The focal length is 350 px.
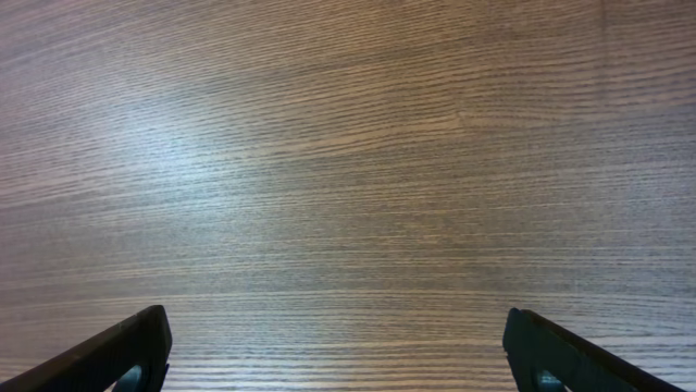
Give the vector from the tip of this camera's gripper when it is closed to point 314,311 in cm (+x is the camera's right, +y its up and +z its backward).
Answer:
(-1.9, -3.9, -12.9)

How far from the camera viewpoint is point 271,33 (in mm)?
220

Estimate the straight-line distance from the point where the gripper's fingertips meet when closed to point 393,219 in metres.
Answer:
0.12

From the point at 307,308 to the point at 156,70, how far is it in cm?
18.9

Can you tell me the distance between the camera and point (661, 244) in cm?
18.3

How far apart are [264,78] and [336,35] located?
0.171 feet

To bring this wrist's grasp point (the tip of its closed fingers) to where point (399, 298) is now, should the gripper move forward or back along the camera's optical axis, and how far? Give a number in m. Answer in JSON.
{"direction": "forward", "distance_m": 0.118}

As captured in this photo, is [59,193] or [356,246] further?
[59,193]

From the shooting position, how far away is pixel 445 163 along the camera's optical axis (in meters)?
0.20

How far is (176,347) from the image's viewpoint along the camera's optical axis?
24.7 centimetres

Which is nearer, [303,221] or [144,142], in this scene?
[303,221]

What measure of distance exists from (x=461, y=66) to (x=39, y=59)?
29.9 cm

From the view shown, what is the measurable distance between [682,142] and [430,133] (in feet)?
0.41

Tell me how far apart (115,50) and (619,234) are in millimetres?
335

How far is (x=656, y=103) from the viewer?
18.0 centimetres

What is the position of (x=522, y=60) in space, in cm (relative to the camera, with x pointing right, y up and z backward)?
(9.7, 7.4, -19.2)

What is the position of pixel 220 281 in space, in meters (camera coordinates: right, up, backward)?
(-0.084, -0.058, -0.237)

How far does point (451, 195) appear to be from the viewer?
0.20 meters

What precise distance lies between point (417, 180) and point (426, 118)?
0.04 meters

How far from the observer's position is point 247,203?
0.23 m

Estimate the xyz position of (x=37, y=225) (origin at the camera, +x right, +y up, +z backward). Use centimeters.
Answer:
(-23.4, -2.4, -26.6)

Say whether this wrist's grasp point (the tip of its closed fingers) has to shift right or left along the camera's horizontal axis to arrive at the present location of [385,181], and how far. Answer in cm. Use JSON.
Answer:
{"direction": "right", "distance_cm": 2.5}

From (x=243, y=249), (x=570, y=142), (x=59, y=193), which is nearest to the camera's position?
(x=570, y=142)

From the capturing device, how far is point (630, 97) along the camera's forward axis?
18.2 cm

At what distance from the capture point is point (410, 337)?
0.21m

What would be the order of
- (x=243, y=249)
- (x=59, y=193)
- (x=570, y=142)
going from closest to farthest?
(x=570, y=142)
(x=243, y=249)
(x=59, y=193)

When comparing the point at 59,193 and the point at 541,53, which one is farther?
the point at 59,193
